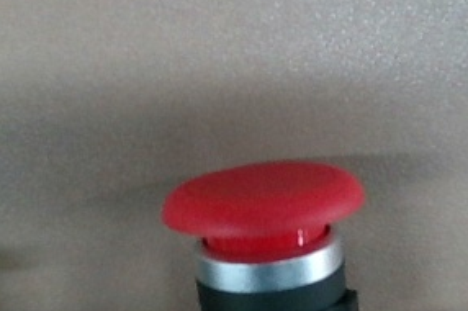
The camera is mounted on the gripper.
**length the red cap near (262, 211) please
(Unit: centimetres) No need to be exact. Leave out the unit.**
4

